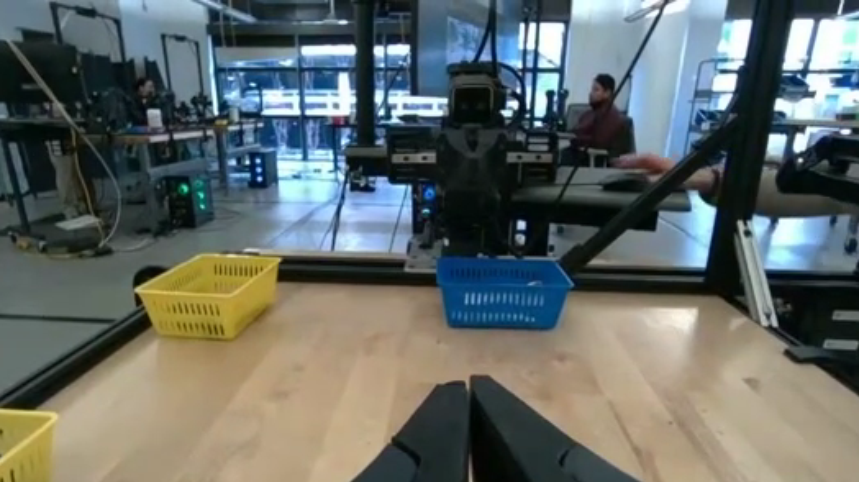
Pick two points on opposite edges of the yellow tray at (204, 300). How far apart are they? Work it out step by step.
Real size: about 15.3 cm
Edge pixels: (140, 296), (274, 296)
Apparent size = 274 - 140 = 134 px
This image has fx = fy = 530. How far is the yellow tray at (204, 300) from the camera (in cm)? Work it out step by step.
Distance = focal length * real size / apparent size = 530 * 15.3 / 134 = 60.5 cm
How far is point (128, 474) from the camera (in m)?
0.364
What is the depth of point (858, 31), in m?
3.623
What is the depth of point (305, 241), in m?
3.299
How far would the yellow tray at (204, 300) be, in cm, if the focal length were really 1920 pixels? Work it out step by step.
Distance = focal length * real size / apparent size = 1920 * 15.3 / 134 = 219.2 cm
